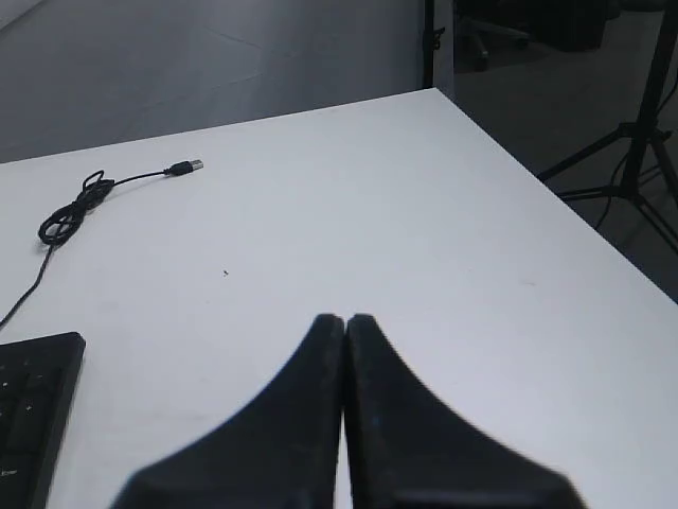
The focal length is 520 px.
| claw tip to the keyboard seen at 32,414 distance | 26.2cm. |
